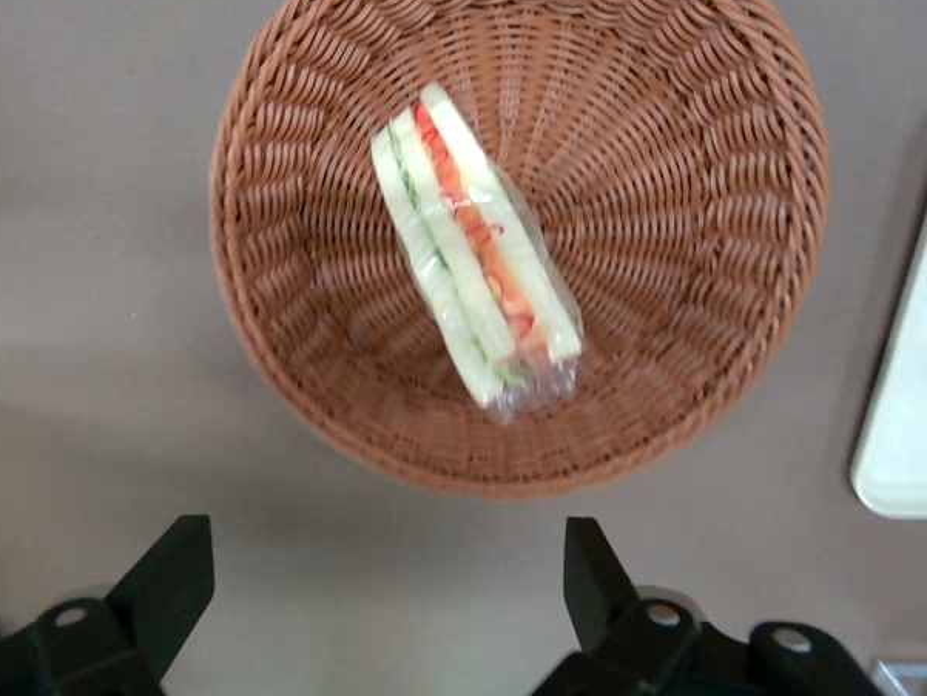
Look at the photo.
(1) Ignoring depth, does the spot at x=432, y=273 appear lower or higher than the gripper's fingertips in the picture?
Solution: higher
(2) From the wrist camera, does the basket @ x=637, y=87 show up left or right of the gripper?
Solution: right
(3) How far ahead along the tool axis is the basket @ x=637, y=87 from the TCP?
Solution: approximately 16.0 cm
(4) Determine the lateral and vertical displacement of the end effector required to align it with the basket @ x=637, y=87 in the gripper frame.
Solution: 11.3 cm right / 15.1 cm up
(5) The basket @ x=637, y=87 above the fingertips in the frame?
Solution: yes
